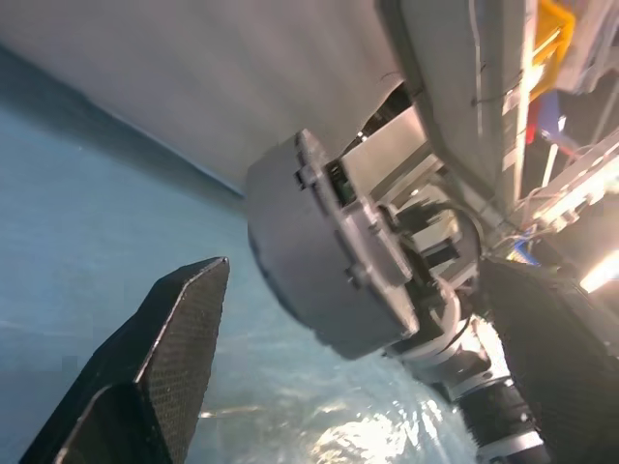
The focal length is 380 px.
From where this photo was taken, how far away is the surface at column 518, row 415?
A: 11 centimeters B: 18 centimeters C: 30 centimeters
C
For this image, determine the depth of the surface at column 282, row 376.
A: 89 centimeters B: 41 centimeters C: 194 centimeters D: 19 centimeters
B
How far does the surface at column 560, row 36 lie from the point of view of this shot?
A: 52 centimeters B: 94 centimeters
A
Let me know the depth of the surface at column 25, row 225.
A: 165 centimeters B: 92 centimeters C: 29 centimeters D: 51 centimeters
C
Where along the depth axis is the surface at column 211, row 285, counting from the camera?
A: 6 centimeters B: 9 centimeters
B
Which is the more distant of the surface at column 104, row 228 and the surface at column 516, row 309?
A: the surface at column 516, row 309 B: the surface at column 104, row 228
B
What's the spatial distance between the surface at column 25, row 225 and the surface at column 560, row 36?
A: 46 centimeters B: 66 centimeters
B
